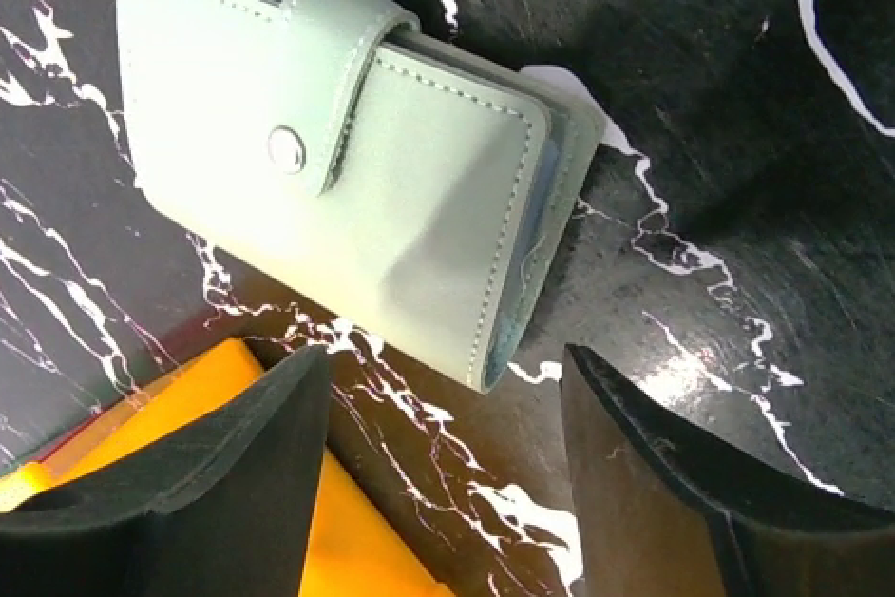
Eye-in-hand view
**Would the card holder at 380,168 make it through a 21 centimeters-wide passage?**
yep

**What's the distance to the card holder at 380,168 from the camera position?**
around 15.2 centimeters

